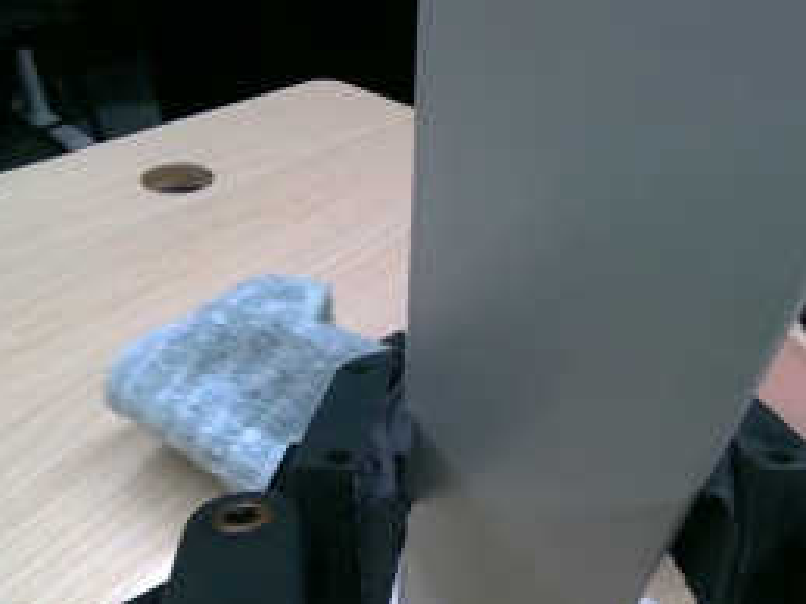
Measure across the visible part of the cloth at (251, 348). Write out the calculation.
Actual size ≈ 8.4 cm
Edge pixels: (171, 445), (309, 281)
Apparent size = √((309 − 171)² + (445 − 281)²) = 214 px
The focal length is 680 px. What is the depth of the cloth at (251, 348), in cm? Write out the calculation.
Depth = focal length × actual size / apparent size = 680 × 8.4 / 214 = 26.7 cm
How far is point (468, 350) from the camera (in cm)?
8.0
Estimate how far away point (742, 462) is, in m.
0.08
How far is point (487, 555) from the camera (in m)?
0.11
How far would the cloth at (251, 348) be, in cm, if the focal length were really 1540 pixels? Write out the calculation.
Depth = focal length × actual size / apparent size = 1540 × 8.4 / 214 = 60.4 cm
